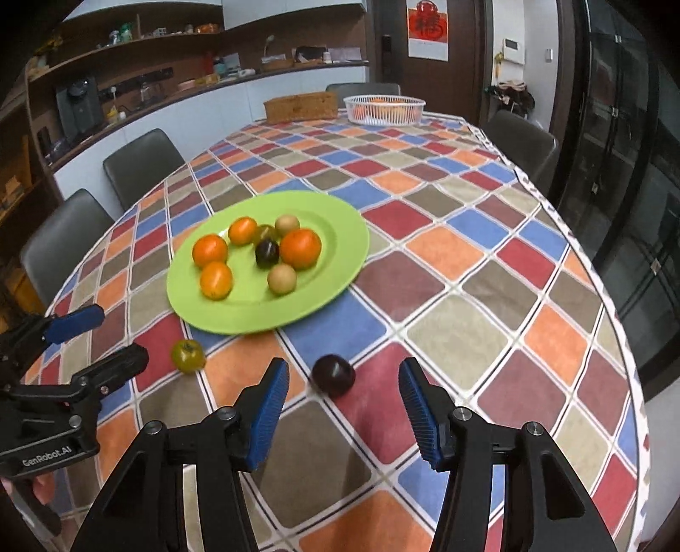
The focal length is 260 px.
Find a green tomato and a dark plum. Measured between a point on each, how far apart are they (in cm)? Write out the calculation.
Green tomato: at (188, 356), depth ≈ 16.9 cm
Dark plum: at (334, 376), depth ≈ 15.9 cm
Gap in the image plane ≈ 11.2 cm
Depth gap = 16.9 - 15.9 = 1.0 cm
Straight-line distance = √(gap in the image plane² + depth gap²) = √(11.2² + 1.0²) = 11.2 cm
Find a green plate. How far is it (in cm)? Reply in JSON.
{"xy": [238, 314], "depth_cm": 20.0}
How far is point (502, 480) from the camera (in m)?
0.115
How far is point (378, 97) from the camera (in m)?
0.732
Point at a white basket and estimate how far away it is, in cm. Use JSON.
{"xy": [385, 109], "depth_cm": 58.5}
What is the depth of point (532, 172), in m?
0.398
